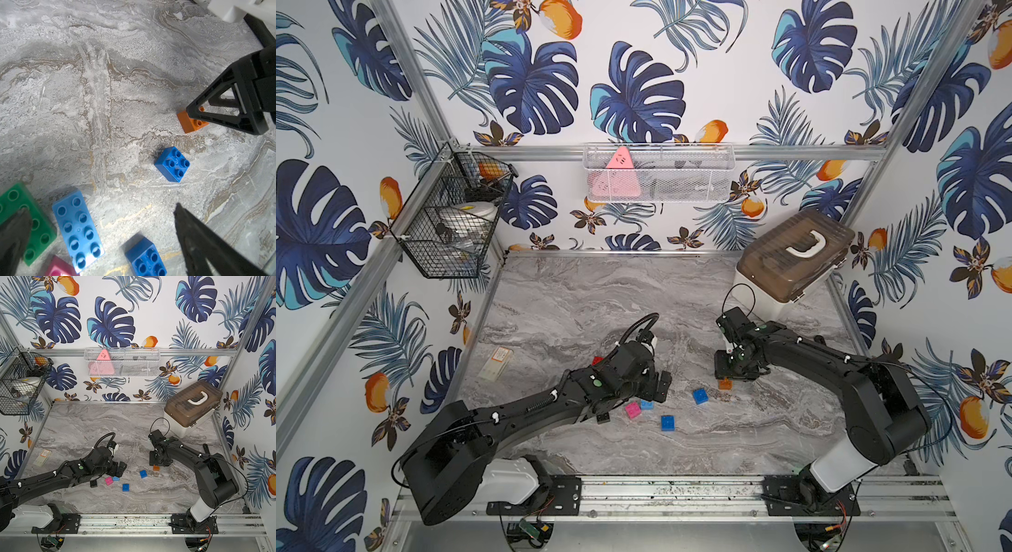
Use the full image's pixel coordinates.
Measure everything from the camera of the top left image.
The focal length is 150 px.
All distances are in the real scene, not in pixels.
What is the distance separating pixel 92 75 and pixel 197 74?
0.19 m

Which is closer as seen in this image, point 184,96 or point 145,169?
point 145,169

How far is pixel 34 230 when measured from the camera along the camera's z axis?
0.426 ft

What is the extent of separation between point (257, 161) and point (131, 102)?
0.24 meters

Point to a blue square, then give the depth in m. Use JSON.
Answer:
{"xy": [145, 258], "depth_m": 0.179}

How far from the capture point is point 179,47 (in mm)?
296

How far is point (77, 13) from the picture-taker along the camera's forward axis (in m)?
0.22

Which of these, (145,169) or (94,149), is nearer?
(94,149)

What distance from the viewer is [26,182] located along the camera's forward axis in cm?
14.8

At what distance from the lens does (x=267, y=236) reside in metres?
0.29

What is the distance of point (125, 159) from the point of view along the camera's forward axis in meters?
0.21

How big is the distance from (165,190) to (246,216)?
141mm

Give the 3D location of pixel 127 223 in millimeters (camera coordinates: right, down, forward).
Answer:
(-15, 96, 193)

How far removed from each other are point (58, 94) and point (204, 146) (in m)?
0.23

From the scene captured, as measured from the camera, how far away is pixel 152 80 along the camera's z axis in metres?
0.25

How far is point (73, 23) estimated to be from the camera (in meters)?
0.21

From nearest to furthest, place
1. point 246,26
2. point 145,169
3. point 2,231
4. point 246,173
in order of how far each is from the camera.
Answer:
point 2,231 → point 145,169 → point 246,173 → point 246,26

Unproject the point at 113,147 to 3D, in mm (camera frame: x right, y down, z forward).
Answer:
(-33, 11, 203)
